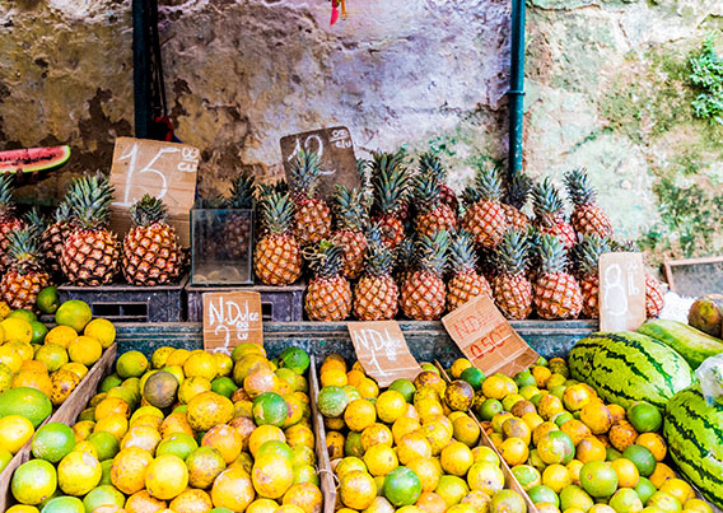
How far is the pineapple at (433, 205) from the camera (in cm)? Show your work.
Edge pixels: (430, 173), (430, 234)
Actual span: about 38.3 cm
Span in pixels = 234 - 173 = 61 px
Focal length: about 590 px
Depth = focal length * actual span / span in pixels = 590 * 38.3 / 61 = 370.4 cm
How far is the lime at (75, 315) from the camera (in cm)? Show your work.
Edge pixels: (54, 316), (92, 316)
Actual span: about 18.7 cm
Span in pixels = 92 - 54 = 38 px
Depth = focal length * actual span / span in pixels = 590 * 18.7 / 38 = 290.3 cm
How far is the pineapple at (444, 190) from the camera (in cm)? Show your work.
Edge pixels: (419, 156), (458, 210)
Actual span: about 42.7 cm
Span in pixels = sqrt((458 - 419)^2 + (210 - 156)^2) = 67 px
Depth = focal length * actual span / span in pixels = 590 * 42.7 / 67 = 376.0 cm
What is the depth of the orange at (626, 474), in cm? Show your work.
Edge pixels: (620, 457), (631, 488)
Actual span: about 12.6 cm
Span in pixels = sqrt((631 - 620)^2 + (488 - 457)^2) = 33 px
Depth = focal length * actual span / span in pixels = 590 * 12.6 / 33 = 225.3 cm
